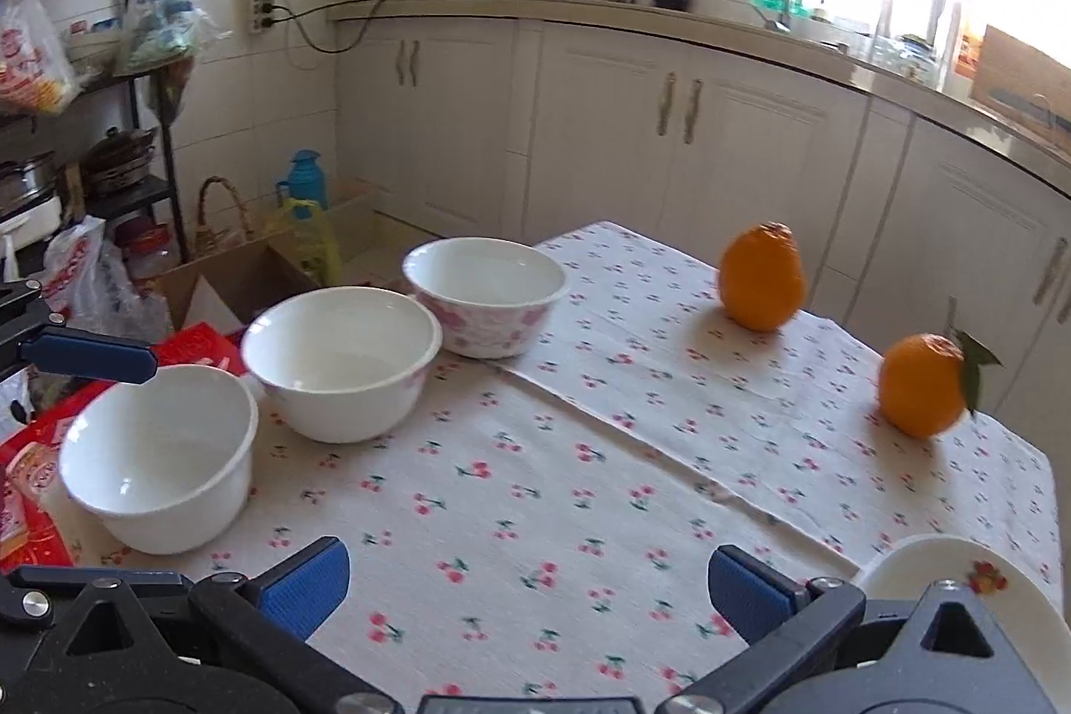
Does the pink-patterned bowl @ (467,282) have a width larger than 8in? no
Please determine how far apart the plain white bowl @ (155,459) and the pink-patterned bowl @ (467,282) are. about 10.0in
Tell me the distance from the viewpoint to the plain white bowl @ (155,459). about 10.5in
